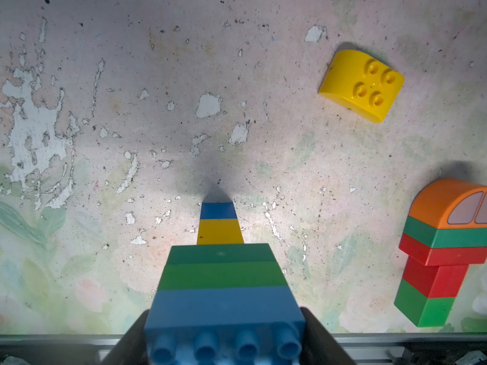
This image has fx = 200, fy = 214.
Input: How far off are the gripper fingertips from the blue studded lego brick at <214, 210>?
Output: 3.8in
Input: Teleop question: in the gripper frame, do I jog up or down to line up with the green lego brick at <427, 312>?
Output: down
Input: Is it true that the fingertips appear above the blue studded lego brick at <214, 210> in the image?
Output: no
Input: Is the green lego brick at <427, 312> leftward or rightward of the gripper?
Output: right
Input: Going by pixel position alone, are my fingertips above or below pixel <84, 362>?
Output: above
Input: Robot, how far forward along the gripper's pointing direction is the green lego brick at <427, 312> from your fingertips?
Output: 3.1in
